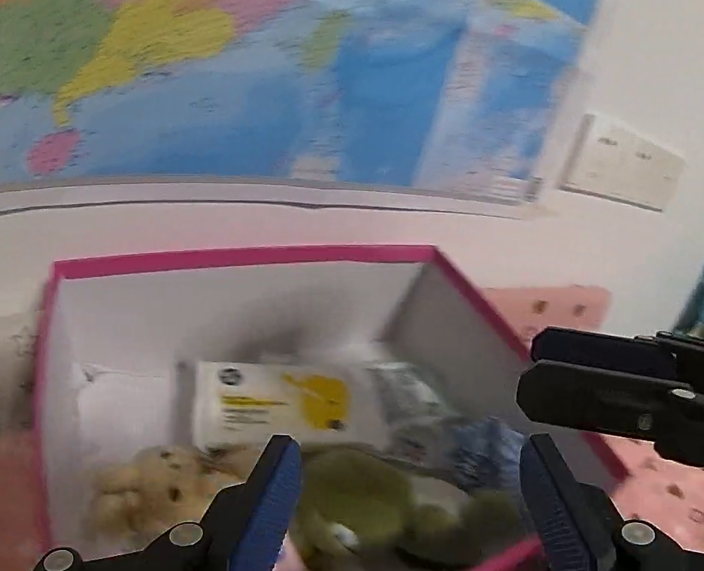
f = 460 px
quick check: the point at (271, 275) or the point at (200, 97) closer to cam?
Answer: From the camera's viewpoint, the closer of the point at (271, 275) and the point at (200, 97) is the point at (200, 97).
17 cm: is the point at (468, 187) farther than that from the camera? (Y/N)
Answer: Y
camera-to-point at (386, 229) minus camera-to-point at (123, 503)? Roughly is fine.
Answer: How much farther the point at (386, 229) is than the point at (123, 503) from the camera: 17 cm.
